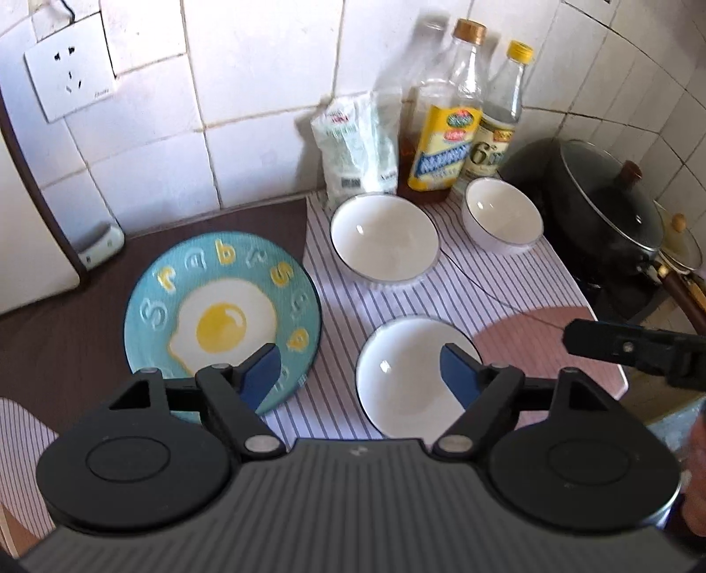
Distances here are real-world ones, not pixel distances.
**Question:** Based on this photo, what's the distance between the spot at (395,394) and the spot at (612,262)?
**Answer:** 15.7 inches

**Question:** In the actual world, the spot at (106,202) is how far from the spot at (151,83)?
**Answer:** 6.8 inches

**Question:** Please report the distance between the lens and the spot at (310,254).
**Answer:** 15.7 inches

**Question:** which one is more distant the spot at (151,83) or the spot at (241,172)
**Answer:** the spot at (241,172)

**Question:** How far does the spot at (106,202) lie from the point of view of this shot?
**Answer:** 12.8 inches

